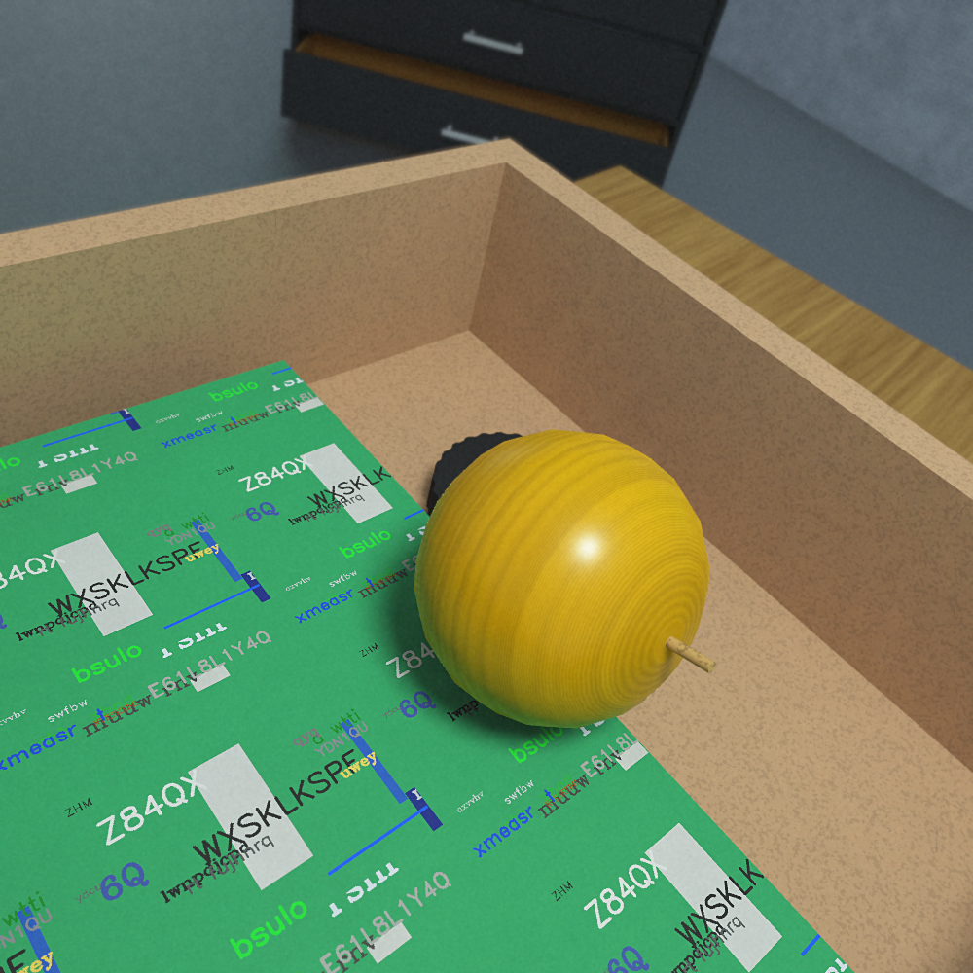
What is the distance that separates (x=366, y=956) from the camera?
16.8cm

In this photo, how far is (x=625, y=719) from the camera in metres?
0.25

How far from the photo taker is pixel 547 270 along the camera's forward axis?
322 millimetres

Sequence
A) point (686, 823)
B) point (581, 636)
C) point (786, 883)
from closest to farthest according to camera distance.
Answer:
point (581, 636), point (686, 823), point (786, 883)

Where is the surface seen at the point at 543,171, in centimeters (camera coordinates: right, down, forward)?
(2.0, -11.0, 31.9)

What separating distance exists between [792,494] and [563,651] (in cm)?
13.5

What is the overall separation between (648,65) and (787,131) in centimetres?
74.1

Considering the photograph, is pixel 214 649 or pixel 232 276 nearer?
pixel 214 649

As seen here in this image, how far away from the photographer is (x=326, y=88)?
174.1 centimetres

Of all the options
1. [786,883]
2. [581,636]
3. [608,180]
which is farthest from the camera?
[608,180]

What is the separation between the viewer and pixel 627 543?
0.17 m

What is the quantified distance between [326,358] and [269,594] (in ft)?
0.41

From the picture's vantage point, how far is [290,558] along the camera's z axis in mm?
228

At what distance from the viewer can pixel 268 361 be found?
1.001ft

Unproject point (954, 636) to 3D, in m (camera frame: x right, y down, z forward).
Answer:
(0.129, 0.041, 0.252)

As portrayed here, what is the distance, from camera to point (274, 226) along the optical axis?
27.1 cm

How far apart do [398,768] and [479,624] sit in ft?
0.14

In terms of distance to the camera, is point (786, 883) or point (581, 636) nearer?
point (581, 636)

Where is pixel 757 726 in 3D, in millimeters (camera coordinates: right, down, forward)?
(77, 68, 260)

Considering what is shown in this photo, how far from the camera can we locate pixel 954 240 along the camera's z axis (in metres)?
2.04

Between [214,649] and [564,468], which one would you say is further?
[214,649]

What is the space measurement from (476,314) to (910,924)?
24.7 centimetres

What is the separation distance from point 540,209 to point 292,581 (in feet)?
0.53
